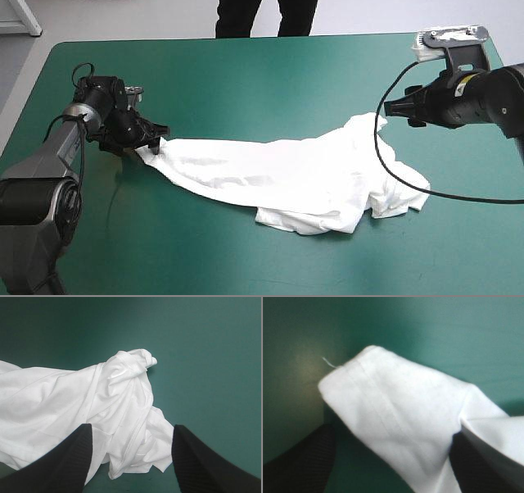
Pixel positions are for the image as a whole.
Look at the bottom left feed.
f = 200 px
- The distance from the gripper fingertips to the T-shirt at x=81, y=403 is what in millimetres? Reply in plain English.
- The gap between the jaw tips and the T-shirt at x=81, y=403 is about 272 mm.
